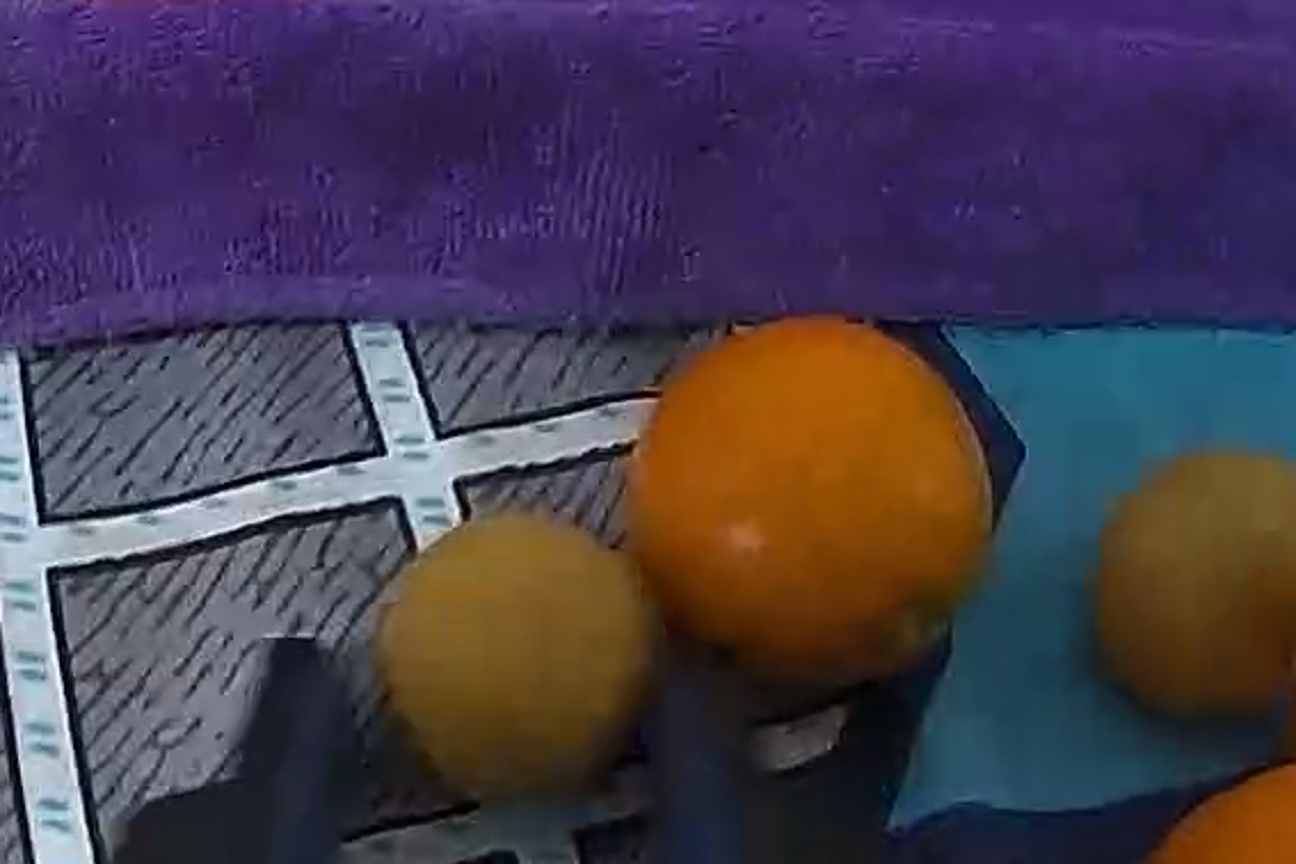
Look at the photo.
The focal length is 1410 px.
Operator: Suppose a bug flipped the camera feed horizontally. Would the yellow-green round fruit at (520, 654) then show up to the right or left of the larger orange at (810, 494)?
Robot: right
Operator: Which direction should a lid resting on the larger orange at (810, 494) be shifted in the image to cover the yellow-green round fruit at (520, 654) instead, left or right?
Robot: left
